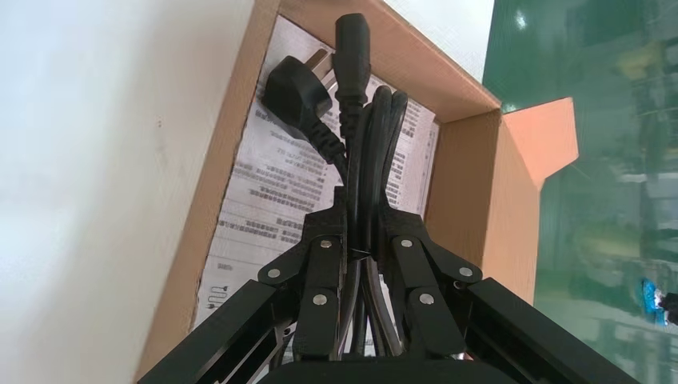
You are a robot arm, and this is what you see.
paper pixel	(x=264, y=199)
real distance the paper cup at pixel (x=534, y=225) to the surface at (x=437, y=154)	Can't see any paper cup.
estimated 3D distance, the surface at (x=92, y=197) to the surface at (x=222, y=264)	6.5 cm.
